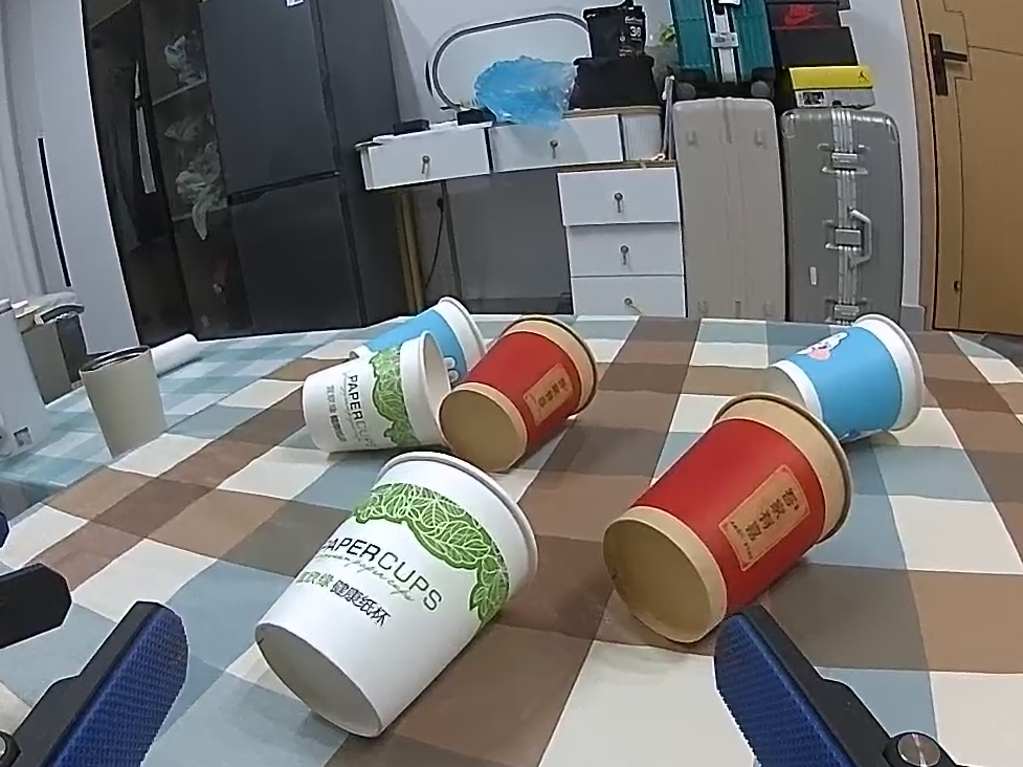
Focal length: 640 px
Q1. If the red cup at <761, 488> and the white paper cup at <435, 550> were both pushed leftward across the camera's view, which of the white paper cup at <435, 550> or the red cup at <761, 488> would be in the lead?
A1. the white paper cup

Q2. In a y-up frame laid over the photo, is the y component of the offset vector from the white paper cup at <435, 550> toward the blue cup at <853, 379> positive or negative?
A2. positive

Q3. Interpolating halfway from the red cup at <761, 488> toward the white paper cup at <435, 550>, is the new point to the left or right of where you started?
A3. left

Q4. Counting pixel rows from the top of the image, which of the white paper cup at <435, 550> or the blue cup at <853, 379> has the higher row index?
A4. the white paper cup

